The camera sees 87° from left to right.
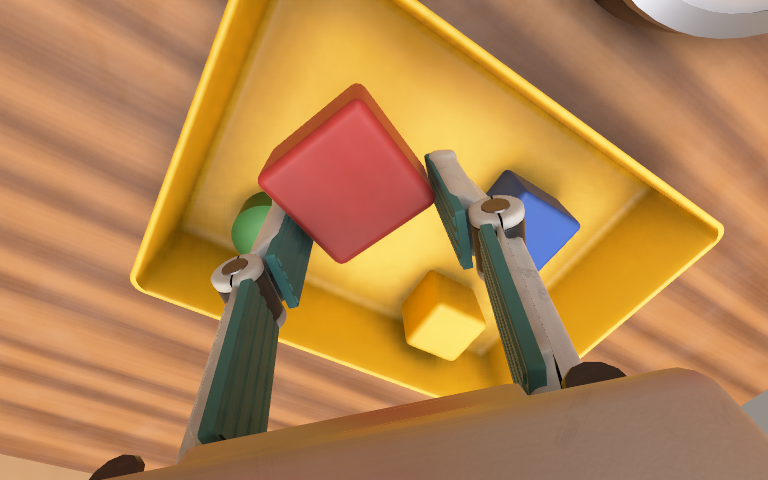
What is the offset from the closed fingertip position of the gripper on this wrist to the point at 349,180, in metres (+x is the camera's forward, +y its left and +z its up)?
(-0.025, 0.006, 0.009)

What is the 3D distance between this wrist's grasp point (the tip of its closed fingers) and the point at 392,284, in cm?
15.4

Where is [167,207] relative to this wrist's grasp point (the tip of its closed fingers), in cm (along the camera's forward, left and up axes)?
(3.9, 10.7, 0.5)

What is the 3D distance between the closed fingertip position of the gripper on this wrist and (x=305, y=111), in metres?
0.106

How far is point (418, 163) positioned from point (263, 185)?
63 millimetres

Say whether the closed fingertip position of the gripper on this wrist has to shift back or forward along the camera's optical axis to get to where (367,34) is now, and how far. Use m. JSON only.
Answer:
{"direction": "forward", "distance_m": 0.052}

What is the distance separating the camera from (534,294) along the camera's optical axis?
9.9 centimetres

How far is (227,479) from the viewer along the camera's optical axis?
0.167 feet

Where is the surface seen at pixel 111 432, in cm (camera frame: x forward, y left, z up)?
(40.2, 27.2, -19.2)

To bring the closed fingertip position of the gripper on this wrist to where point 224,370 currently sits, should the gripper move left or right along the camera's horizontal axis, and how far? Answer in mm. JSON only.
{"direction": "left", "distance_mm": 31}

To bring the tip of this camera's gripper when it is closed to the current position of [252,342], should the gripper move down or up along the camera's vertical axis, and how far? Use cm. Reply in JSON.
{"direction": "down", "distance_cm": 4.1}

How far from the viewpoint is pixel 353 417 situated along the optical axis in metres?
0.061

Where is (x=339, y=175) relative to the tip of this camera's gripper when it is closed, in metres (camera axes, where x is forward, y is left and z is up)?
(-0.026, 0.010, 0.011)

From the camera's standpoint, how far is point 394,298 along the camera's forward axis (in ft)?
1.068

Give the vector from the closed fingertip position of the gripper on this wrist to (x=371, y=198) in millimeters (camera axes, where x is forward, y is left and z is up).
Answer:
(-21, -2, 3)

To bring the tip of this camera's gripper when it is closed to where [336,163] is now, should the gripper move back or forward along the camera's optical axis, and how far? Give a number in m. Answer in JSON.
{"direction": "back", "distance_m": 0.029}

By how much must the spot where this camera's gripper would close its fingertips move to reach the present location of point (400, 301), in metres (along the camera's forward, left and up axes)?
(0.156, -0.020, -0.063)

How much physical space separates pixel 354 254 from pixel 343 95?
0.062 m

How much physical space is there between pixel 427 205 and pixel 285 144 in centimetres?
6.0

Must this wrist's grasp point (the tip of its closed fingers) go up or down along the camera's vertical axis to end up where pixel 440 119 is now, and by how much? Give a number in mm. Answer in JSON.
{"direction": "up", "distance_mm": 63}
